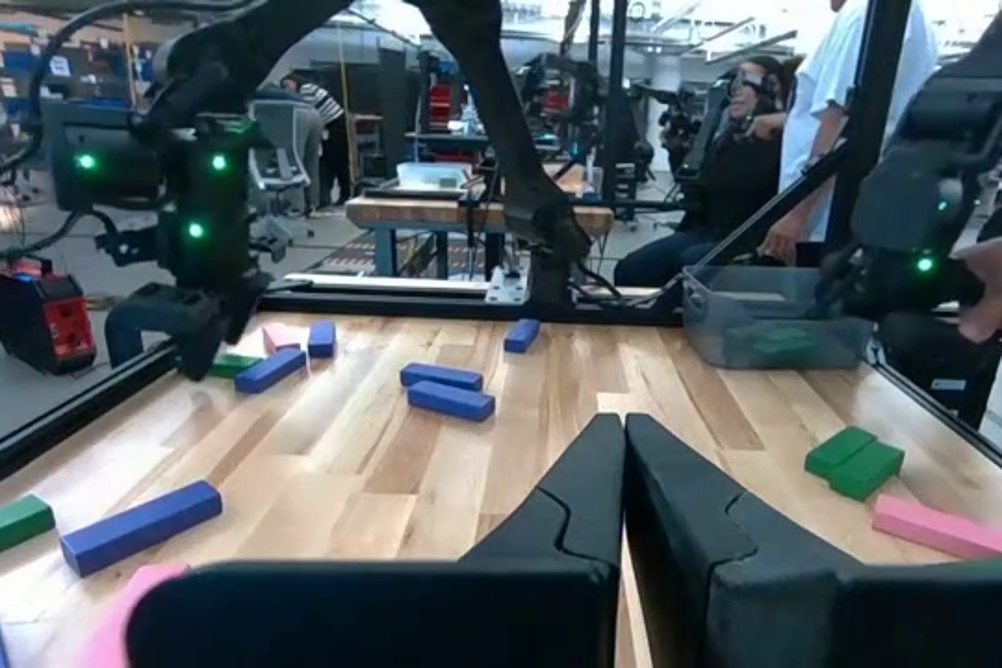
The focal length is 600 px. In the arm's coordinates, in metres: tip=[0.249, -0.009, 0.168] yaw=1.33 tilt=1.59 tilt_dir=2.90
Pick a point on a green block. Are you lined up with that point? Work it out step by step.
Green block: at (17, 520)
Spot straight below the gripper: below the picture
Gap right in the picture ≈ -0.325 m
Gap up in the picture ≈ 0.195 m
Picture right, in the arm's axes = (cos(yaw), sin(yaw)) = (cos(1.33), sin(1.33)) = (0.238, 0.971)
Picture up, in the arm's axes = (-sin(yaw), cos(yaw)) = (-0.971, 0.238)
Move = gap right · picture right + gap up · picture up = -0.325 · (0.238, 0.971) + 0.195 · (-0.971, 0.238) = (-0.267, -0.269) m
Target = tip + move = (0.249, -0.009) + (-0.267, -0.269) = (-0.018, -0.278) m
Length of the move = √((-0.267)² + (-0.269)²) = 0.379 m
Lined up (within 0.02 m)? 0.379 ≥ 0.02, so no
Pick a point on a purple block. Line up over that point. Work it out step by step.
Purple block: at (145, 526)
Spot straight below the gripper: below the picture
Gap right in the picture ≈ -0.250 m
Gap up in the picture ≈ 0.193 m
Picture right, in the arm's axes = (cos(yaw), sin(yaw)) = (cos(1.33), sin(1.33)) = (0.238, 0.971)
Picture up, in the arm's axes = (-sin(yaw), cos(yaw)) = (-0.971, 0.238)
Move = gap right · picture right + gap up · picture up = -0.250 · (0.238, 0.971) + 0.193 · (-0.971, 0.238) = (-0.247, -0.197) m
Target = tip + move = (0.249, -0.009) + (-0.247, -0.197) = (0.002, -0.206) m
Length of the move = √((-0.247)² + (-0.197)²) = 0.316 m
Already lined up (within 0.02 m)? 0.316 ≥ 0.02, so no
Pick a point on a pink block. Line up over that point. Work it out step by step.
Pink block: at (908, 520)
Spot straight below the gripper: below the picture
Gap right in the picture ≈ 0.213 m
Gap up in the picture ≈ 0.230 m
Picture right, in the arm's axes = (cos(yaw), sin(yaw)) = (cos(1.33), sin(1.33)) = (0.238, 0.971)
Picture up, in the arm's axes = (-sin(yaw), cos(yaw)) = (-0.971, 0.238)
Move = gap right · picture right + gap up · picture up = 0.213 · (0.238, 0.971) + 0.230 · (-0.971, 0.238) = (-0.173, 0.262) m
Target = tip + move = (0.249, -0.009) + (-0.173, 0.262) = (0.076, 0.253) m
Length of the move = √((-0.173)² + 0.262²) = 0.314 m
Already lined up (within 0.02 m)? 0.314 ≥ 0.02, so no
